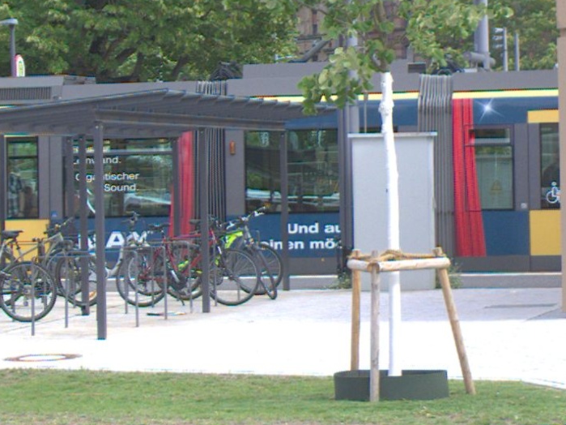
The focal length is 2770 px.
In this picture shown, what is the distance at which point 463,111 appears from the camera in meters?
41.1

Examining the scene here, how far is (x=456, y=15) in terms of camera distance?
825 inches

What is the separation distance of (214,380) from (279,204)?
11.4m

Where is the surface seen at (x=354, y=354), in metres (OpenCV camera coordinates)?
(0.65, 1.29, 25.53)

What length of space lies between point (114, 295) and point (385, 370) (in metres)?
13.1

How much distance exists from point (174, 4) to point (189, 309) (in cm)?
3837

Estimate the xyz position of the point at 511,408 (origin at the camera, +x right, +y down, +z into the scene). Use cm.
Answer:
(160, 137, 1964)

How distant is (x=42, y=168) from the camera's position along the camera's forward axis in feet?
139

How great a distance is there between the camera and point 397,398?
21.0 m

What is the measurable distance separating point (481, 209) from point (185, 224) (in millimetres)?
7613

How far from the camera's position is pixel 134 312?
3300 cm

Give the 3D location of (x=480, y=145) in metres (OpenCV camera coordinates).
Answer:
(2.90, -0.97, 41.05)

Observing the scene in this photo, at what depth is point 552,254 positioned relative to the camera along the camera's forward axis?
4076cm

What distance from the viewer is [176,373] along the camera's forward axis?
81.7ft

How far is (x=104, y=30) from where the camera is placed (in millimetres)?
73064

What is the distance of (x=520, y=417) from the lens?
18.6 m
